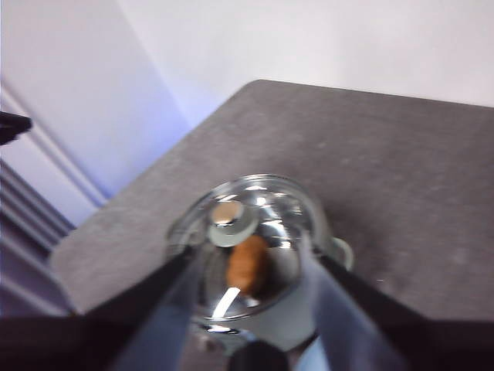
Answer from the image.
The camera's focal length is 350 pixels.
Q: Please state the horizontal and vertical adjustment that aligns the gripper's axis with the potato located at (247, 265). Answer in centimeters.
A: It's 0.8 cm left and 21.5 cm down.
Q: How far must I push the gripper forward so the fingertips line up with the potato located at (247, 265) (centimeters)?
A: I'd say 30.5 cm.
